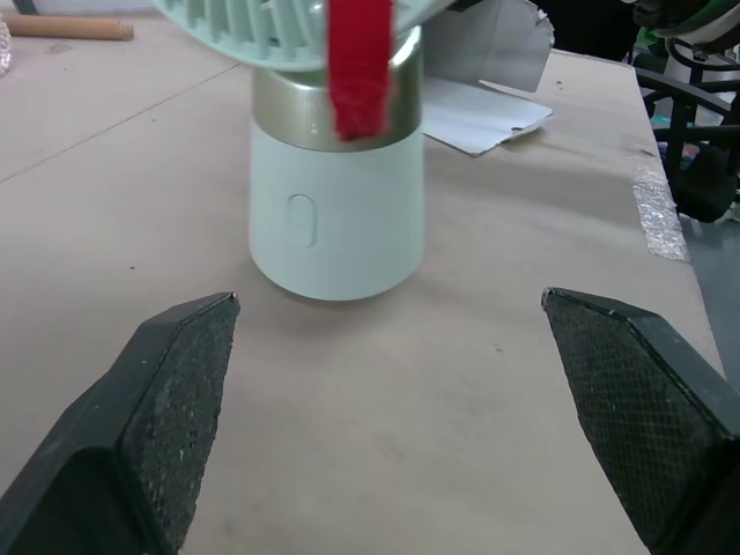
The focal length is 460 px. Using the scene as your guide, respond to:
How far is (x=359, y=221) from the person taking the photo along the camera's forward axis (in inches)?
6.99

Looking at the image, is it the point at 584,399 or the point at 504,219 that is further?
the point at 504,219

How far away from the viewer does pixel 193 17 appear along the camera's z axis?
125 millimetres

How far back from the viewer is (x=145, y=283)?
209 mm

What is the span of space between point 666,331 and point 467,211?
219mm

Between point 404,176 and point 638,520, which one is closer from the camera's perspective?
point 638,520

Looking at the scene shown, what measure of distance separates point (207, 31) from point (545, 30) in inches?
15.32

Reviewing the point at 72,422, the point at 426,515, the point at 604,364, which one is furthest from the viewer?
the point at 426,515

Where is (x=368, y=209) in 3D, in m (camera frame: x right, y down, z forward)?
(-0.001, -0.025, 0.176)

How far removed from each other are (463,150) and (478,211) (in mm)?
81

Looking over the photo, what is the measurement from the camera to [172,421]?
0.219 feet

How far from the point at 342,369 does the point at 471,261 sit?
0.10 meters

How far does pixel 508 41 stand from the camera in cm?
43.0

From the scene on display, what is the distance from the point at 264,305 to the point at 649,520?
167 millimetres

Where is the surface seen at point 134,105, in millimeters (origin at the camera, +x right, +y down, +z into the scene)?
(-180, -128, 344)

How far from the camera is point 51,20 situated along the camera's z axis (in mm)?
420

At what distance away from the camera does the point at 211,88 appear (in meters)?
0.39

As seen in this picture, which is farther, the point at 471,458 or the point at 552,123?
the point at 552,123

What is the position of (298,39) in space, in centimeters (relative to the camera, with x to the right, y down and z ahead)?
(-1.9, -6.3, 12.1)

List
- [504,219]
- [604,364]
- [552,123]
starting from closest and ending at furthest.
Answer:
[604,364]
[504,219]
[552,123]

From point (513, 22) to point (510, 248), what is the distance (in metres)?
0.28

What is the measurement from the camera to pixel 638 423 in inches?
2.75

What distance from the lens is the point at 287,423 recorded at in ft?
0.54
